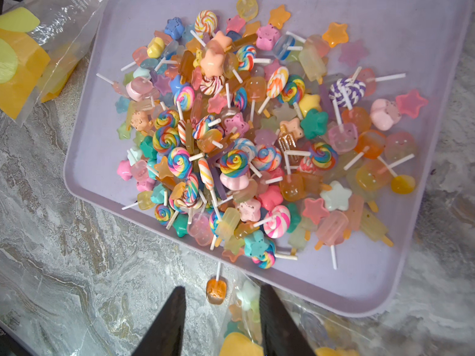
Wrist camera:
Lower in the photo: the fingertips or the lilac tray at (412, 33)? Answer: the fingertips
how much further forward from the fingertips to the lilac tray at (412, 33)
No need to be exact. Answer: approximately 144 mm
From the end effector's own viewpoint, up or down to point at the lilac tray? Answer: up
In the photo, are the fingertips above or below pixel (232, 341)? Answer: above
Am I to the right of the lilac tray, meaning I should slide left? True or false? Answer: false
